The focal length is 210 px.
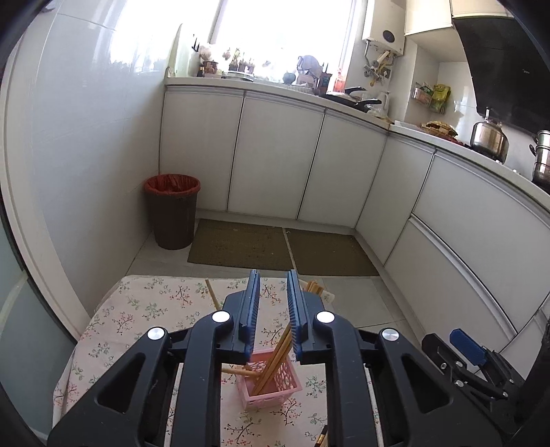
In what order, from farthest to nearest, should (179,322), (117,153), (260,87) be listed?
(260,87)
(117,153)
(179,322)

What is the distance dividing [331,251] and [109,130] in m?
1.195

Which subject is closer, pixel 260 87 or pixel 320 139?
pixel 260 87

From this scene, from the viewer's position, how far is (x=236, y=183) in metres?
1.088

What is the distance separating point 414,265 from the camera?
2.569 feet

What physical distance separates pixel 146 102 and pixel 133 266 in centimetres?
70.5

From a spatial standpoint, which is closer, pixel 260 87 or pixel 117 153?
pixel 117 153

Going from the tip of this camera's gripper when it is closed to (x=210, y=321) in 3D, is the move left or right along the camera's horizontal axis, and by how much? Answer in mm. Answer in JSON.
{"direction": "left", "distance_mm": 25}

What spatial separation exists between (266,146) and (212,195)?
393 mm

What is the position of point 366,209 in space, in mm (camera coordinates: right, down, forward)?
(560, -93, 1215)

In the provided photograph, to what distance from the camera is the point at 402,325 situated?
30.28 inches

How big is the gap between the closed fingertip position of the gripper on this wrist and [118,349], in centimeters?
38.5

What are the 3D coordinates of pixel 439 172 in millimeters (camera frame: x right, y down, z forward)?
(685, -218, 671)

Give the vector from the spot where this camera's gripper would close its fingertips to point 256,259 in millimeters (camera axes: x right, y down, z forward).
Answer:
(-89, 128, 873)

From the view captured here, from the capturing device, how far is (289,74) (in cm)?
129.0

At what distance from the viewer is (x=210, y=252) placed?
38.32 inches

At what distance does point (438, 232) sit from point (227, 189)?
1033mm

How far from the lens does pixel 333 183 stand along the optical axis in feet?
3.768

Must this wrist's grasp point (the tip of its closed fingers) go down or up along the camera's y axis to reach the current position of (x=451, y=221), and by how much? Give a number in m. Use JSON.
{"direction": "up", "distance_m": 0.048}

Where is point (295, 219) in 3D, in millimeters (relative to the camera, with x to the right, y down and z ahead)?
(122, -31, 1259)

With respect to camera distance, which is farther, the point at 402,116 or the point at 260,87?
the point at 402,116

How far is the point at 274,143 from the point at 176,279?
31.30 inches

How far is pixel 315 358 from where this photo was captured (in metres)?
0.069

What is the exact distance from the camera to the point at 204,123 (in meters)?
0.900

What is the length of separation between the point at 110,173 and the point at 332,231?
4.089 feet

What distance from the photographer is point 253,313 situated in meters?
0.086

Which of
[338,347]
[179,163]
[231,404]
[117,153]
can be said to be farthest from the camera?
[179,163]
